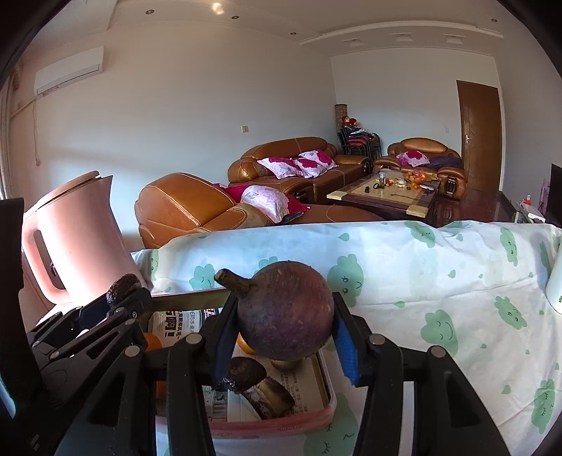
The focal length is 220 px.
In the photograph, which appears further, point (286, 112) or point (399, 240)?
point (286, 112)

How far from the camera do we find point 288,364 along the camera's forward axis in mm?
170

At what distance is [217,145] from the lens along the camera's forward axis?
90.46 inches

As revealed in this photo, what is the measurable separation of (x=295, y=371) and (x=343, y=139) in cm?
419.1

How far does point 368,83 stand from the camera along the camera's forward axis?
3152mm

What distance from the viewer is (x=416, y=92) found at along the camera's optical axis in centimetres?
266.6

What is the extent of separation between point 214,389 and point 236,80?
10.032 ft

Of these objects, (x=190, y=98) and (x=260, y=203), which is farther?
(x=190, y=98)

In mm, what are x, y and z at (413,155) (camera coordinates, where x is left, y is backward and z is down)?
(-2045, -2749, -1350)

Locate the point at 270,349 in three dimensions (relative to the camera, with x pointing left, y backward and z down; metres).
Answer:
(0.005, -0.086, 0.047)

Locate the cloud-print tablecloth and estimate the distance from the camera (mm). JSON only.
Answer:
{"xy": [438, 280], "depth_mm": 222}

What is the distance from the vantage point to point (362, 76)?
3141mm

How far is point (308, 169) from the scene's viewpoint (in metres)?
2.470

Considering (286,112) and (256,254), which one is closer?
(256,254)

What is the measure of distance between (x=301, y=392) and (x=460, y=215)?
3073mm

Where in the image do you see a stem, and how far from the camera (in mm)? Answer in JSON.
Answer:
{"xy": [234, 283], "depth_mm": 89}

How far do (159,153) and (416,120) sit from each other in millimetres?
4104

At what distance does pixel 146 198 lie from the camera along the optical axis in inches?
48.30

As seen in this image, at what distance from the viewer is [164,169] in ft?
6.290
